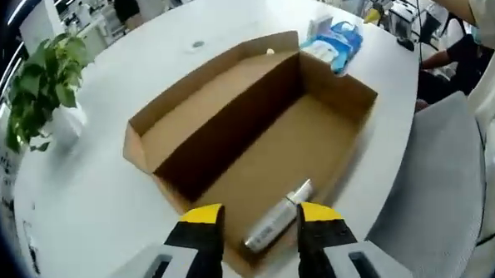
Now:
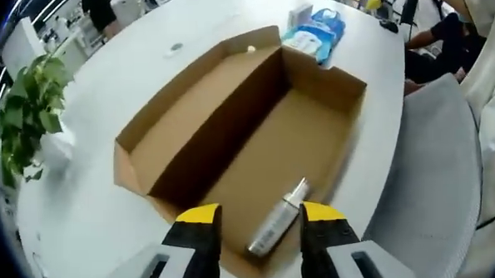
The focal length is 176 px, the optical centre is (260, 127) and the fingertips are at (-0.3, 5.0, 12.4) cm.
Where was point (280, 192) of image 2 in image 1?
[284, 190]
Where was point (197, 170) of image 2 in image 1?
[205, 159]
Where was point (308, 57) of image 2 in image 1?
[324, 65]
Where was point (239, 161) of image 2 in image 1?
[246, 157]
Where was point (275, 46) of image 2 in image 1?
[293, 51]
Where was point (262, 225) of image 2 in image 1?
[261, 221]
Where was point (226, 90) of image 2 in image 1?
[242, 86]
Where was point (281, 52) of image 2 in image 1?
[298, 56]
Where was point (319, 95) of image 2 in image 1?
[332, 101]
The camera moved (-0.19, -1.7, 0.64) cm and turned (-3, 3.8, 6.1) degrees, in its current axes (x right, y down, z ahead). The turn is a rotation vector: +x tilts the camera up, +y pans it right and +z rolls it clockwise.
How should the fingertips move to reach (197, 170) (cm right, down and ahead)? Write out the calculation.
In image 1: (205, 159)
Lens distortion: too large to triangulate
Depth ≈ 21.8 cm
Right of the camera ≈ -8.4 cm
Down from the camera ≈ 5.7 cm
From the fingertips = (right, down, depth) - fingertips = (-8.4, 5.7, 21.8) - (-0.3, 5.0, 12.4) = (-8.1, 0.7, 9.4) cm
If I closed now, would that point be between the fingertips? no
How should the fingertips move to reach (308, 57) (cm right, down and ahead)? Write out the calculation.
In image 1: (324, 65)
Lens distortion: small
With the camera's turn undone = (324, 65) rotated by (3, -3.8, -6.1) degrees = (305, 50)
Parallax in y = 50 - 57 = -7 px, too small to triangulate
Depth ≈ 25.2 cm
Right of the camera ≈ 7.4 cm
Down from the camera ≈ -10.8 cm
From the fingertips = (right, down, depth) - fingertips = (7.4, -10.8, 25.2) - (-0.3, 5.0, 12.4) = (7.7, -15.8, 12.8) cm
If I closed now, would that point be between the fingertips? no
